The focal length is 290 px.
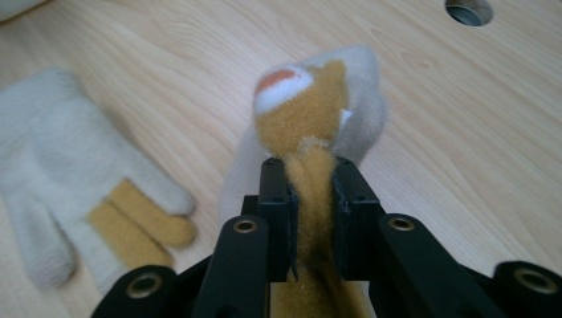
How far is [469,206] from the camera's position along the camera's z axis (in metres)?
0.217

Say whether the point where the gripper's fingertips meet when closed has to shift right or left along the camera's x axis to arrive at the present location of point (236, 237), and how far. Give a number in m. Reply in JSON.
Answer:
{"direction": "left", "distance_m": 0.019}

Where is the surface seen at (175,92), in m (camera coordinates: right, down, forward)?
(-0.090, -0.058, 0.248)

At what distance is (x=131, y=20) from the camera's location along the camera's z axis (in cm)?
28.0

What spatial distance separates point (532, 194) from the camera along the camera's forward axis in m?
0.222

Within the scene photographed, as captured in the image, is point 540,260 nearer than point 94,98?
Yes

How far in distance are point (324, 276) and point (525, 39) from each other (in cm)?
33.8

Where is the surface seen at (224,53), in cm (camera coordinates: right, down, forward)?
(-5.2, -9.7, 26.6)

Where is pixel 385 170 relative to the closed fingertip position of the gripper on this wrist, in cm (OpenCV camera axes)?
(7.3, 0.2, 11.3)

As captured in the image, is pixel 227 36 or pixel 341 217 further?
pixel 227 36

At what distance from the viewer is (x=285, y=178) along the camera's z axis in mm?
90

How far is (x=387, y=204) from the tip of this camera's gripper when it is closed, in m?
0.128

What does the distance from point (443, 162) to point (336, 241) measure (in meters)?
0.187

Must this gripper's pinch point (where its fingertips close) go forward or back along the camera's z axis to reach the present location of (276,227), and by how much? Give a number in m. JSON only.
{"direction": "back", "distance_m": 0.037}

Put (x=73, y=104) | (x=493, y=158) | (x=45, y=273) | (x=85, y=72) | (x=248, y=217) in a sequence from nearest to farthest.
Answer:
(x=248, y=217), (x=45, y=273), (x=73, y=104), (x=493, y=158), (x=85, y=72)

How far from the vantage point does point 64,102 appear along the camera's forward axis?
20.9 centimetres

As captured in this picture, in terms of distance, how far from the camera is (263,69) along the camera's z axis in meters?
0.261

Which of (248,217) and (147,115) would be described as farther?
(147,115)

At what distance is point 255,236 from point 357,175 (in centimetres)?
3.9

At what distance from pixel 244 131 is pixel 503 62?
0.830 ft

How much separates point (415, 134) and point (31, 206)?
11.60 inches

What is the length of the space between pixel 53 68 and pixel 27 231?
0.131 m

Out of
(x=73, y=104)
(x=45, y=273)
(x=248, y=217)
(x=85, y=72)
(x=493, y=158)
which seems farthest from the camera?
(x=85, y=72)

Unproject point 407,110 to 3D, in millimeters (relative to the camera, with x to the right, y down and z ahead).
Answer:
(110, -42, 248)

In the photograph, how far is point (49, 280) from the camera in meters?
0.185

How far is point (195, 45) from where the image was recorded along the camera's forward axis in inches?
10.60

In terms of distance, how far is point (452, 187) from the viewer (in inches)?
8.75
